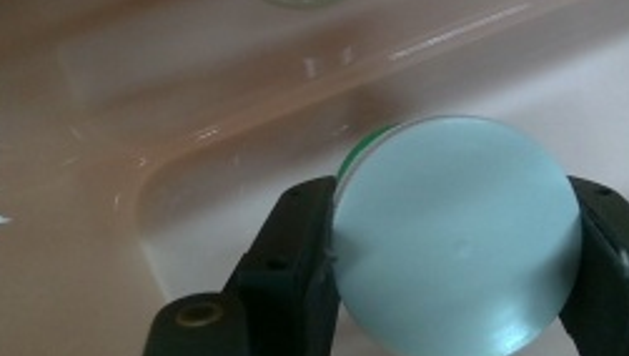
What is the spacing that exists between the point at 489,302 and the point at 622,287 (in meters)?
0.021

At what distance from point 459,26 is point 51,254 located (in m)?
0.133

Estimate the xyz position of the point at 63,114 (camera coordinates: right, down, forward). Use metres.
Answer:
(-0.067, -0.017, 0.160)

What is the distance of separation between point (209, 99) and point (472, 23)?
0.259ft

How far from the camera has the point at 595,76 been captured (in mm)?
157

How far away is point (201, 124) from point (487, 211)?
9.8cm

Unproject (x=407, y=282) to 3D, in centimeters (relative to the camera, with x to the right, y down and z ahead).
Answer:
(1.5, 1.7, 8.5)

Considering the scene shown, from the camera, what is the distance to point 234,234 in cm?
16.2

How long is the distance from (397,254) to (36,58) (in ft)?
0.401

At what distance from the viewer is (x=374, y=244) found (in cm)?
8.6

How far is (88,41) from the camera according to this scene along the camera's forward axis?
0.519 feet

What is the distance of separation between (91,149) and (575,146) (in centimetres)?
14.1

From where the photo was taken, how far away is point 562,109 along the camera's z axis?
0.158 meters

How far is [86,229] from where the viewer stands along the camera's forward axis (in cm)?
16.3

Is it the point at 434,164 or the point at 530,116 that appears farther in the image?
the point at 530,116

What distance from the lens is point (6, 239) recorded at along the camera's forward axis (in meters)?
0.163

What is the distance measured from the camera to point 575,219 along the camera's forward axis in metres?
0.083

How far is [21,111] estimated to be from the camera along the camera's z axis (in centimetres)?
16.0

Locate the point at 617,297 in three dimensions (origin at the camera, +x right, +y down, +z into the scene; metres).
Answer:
(0.042, 0.017, 0.070)

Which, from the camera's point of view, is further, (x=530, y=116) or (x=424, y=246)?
(x=530, y=116)
